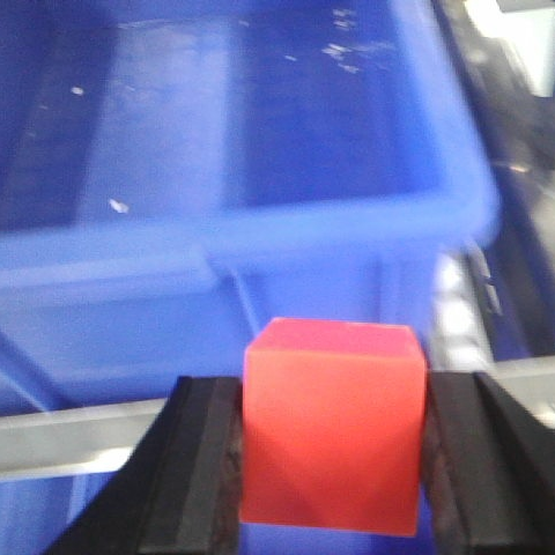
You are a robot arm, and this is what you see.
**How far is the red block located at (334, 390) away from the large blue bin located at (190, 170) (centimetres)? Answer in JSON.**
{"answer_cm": 41.9}

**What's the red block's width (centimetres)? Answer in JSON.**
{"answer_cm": 3.2}

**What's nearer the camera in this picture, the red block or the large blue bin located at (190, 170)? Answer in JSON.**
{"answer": "red block"}

